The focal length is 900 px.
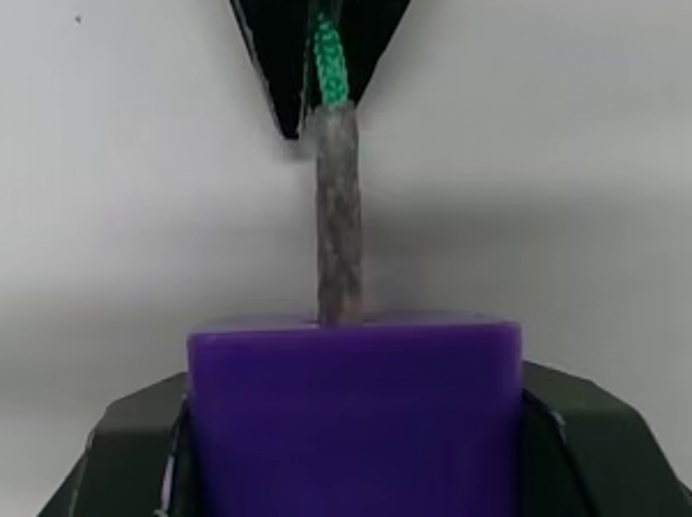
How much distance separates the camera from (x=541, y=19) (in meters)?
0.113

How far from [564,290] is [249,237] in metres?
0.037

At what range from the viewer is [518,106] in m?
0.111

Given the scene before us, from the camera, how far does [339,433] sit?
0.253ft

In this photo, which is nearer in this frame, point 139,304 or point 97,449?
point 97,449

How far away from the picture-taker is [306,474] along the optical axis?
0.077m

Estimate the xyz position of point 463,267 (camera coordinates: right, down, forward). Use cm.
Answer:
(1.3, 0.1, 10.6)

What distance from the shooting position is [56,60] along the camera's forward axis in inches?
4.13

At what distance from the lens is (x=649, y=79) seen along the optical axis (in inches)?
4.49

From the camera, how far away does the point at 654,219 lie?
0.367 ft

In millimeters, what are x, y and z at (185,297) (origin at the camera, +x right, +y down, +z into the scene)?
(-19, 5, 103)

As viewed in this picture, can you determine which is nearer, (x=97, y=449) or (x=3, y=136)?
(x=97, y=449)

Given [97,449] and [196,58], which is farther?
[196,58]

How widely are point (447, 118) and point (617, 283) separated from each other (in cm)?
2.8

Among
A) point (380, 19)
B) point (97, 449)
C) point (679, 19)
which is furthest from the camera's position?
point (679, 19)

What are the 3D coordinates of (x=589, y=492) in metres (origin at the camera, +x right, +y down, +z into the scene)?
(0.018, 0.018, 0.069)

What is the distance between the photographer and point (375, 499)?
0.077 m

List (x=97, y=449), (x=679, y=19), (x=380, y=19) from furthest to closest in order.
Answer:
(x=679, y=19), (x=380, y=19), (x=97, y=449)

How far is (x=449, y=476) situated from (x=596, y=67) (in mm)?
58

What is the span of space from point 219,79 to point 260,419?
4.6 cm

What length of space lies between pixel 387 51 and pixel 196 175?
2.7cm

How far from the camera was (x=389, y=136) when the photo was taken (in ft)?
0.352
